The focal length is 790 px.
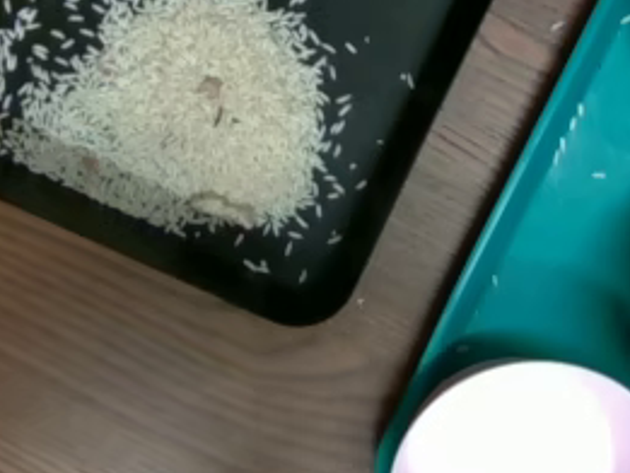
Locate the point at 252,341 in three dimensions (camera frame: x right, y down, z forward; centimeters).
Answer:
(-3.0, 5.0, 36.7)

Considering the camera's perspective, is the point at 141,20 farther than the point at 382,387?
No

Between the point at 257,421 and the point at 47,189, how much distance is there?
0.481ft

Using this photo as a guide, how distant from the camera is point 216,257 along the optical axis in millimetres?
359

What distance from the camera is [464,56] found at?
0.325 metres

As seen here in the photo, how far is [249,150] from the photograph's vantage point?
349 mm

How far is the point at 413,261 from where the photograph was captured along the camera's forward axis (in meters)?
0.362

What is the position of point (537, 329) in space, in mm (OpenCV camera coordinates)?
(101, 43, 364)

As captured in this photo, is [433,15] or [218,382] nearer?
[433,15]

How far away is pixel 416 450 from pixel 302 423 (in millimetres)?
55

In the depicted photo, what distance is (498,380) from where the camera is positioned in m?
0.357

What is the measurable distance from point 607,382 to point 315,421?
131 millimetres

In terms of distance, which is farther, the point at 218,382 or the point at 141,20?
the point at 218,382

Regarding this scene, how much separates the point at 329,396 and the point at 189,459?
7.6 centimetres

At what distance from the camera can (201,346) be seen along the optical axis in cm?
36.7

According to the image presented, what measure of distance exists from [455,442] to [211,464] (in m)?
0.117

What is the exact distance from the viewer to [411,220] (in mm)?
360

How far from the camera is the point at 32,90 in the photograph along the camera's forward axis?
1.143 ft

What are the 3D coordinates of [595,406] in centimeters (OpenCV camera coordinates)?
(12.6, 7.7, 36.0)

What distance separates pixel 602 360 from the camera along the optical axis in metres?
0.367
